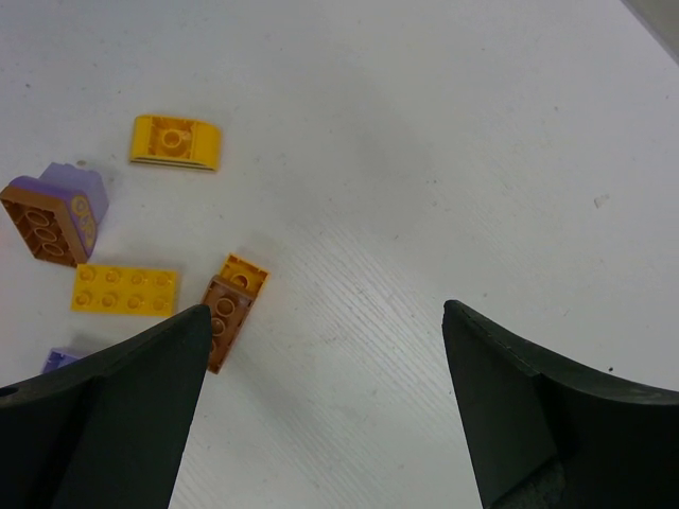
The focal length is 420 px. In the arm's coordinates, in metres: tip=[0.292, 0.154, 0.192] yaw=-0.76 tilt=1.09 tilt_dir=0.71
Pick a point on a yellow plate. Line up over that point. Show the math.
Yellow plate: at (124, 290)
Going straight down, the gripper lands at: (293, 330)
Gap right in the image ≈ -0.113 m
Gap up in the image ≈ 0.026 m
Image right, in the arm's axes = (cos(yaw), sin(yaw)) = (cos(-0.76), sin(-0.76)) = (0.725, -0.689)
Image up, in the arm's axes = (-sin(yaw), cos(yaw)) = (0.689, 0.725)
Move = gap right · image right + gap up · image up = -0.113 · (0.725, -0.689) + 0.026 · (0.689, 0.725) = (-0.064, 0.097) m
Goal = tip + move = (0.292, 0.154) + (-0.064, 0.097) = (0.228, 0.251) m
Length of the move = √((-0.064)² + 0.097²) = 0.116 m
Lined up before the move (within 0.02 m)? 0.116 ≥ 0.02, so no
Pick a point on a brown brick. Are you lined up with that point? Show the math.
Brown brick: at (42, 221)
Going straight down, the gripper lands at: (293, 330)
Gap right in the image ≈ -0.155 m
Gap up in the image ≈ 0.065 m
Image right, in the arm's axes = (cos(yaw), sin(yaw)) = (cos(-0.76), sin(-0.76)) = (0.725, -0.689)
Image up, in the arm's axes = (-sin(yaw), cos(yaw)) = (0.689, 0.725)
Move = gap right · image right + gap up · image up = -0.155 · (0.725, -0.689) + 0.065 · (0.689, 0.725) = (-0.068, 0.154) m
Goal = tip + move = (0.292, 0.154) + (-0.068, 0.154) = (0.224, 0.308) m
Length of the move = √((-0.068)² + 0.154²) = 0.168 m
Lined up (within 0.02 m)? 0.168 ≥ 0.02, so no
